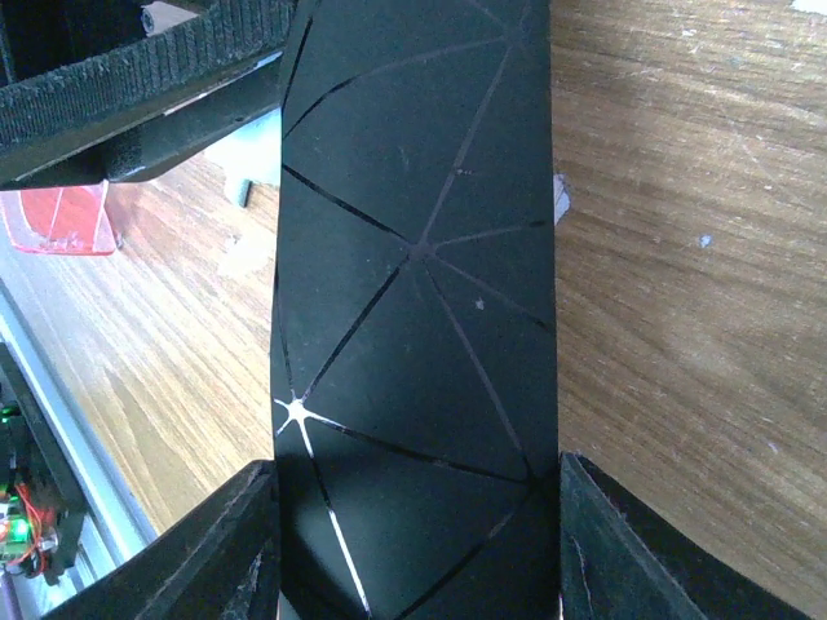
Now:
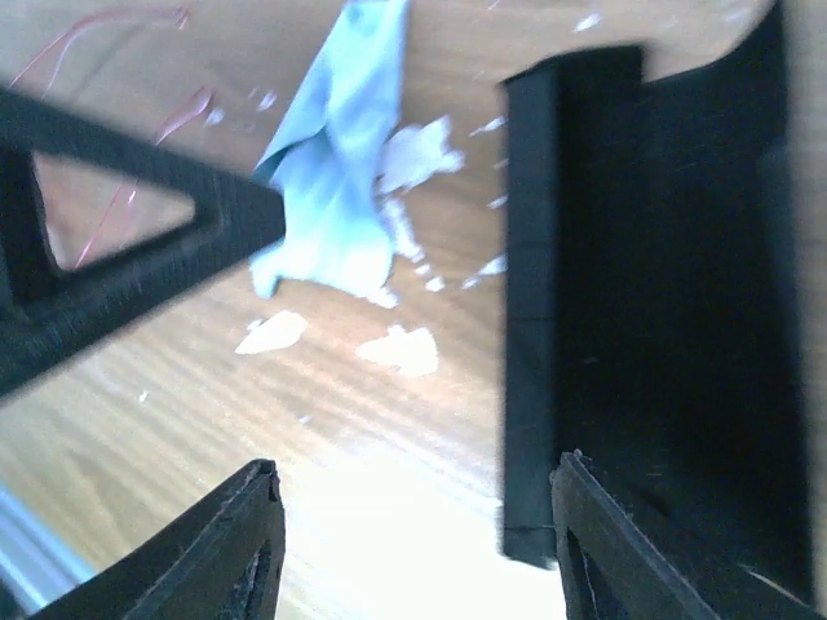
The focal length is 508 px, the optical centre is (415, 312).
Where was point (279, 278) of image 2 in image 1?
[250, 184]
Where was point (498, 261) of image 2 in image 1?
hidden
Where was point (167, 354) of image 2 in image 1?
[166, 275]
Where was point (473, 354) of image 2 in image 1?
hidden
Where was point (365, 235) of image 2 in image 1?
hidden
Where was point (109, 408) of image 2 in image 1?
[129, 330]
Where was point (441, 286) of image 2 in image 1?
hidden
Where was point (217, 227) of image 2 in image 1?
moved
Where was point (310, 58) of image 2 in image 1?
out of view
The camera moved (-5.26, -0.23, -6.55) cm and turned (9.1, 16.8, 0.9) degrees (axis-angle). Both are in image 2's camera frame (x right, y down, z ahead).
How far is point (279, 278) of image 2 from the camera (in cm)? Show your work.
Match in image 1: (250, 184)
Lens distortion: small
Without the rotation = (250, 184) rotated by (-9.1, -16.8, -0.9) degrees = (68, 259)
Parallax in x = 68 - 279 = -211 px
Pixels from centre = 68 - 415 = -347 px
Depth = (focal length * move right - pixels from centre * move ahead) / parallax = (508 * (-5.26) - (-347) * (-6.55)) / (-211) = (-2672.08 - 2272.85) / (-211) = -4944.93 / (-211) = 23.4 cm
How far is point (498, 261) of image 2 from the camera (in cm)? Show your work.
Match in image 1: hidden, so can't triangulate
Estimated depth ≈ 19.8 cm
